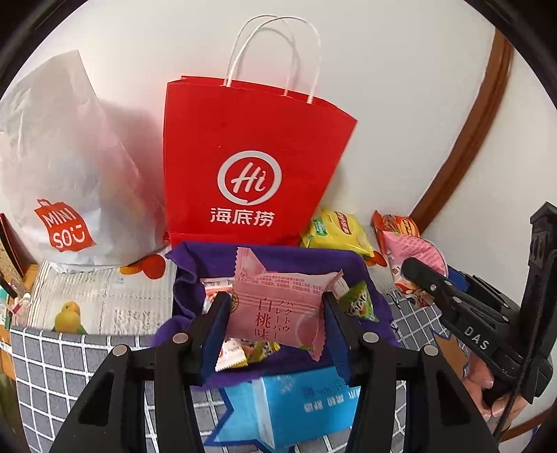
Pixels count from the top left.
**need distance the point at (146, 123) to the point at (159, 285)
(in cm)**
around 25.4 cm

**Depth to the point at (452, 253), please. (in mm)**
around 489 mm

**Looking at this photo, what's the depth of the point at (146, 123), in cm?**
around 25.0 cm

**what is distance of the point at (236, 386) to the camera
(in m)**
around 0.221 m

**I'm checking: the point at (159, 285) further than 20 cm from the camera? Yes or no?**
yes

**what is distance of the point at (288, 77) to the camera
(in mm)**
around 259 mm

